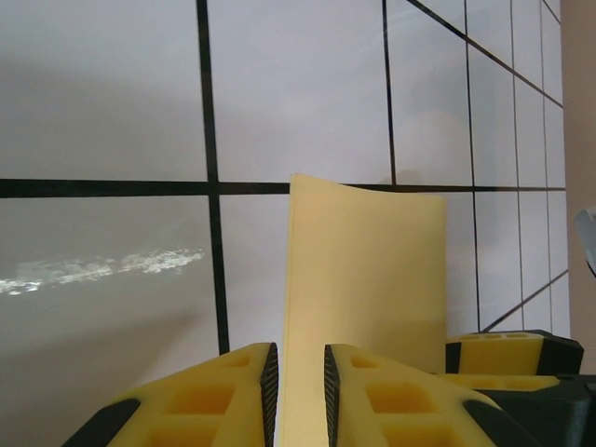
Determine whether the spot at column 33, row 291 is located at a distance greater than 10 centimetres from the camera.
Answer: No.
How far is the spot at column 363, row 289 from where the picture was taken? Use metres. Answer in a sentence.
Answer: The camera sees the spot at column 363, row 289 at a depth of 0.160 metres.
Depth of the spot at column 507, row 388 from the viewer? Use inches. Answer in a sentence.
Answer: The spot at column 507, row 388 lies at roughly 4.9 inches from the camera.
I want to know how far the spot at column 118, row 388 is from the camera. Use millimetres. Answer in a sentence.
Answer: Relative to the camera, the spot at column 118, row 388 sits at a depth of 91 millimetres.
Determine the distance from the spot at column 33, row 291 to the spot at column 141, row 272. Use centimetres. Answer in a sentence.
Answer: The distance from the spot at column 33, row 291 to the spot at column 141, row 272 is 2.3 centimetres.
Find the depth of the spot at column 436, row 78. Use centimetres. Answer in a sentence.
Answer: Measured from the camera, the spot at column 436, row 78 is 21.3 centimetres away.
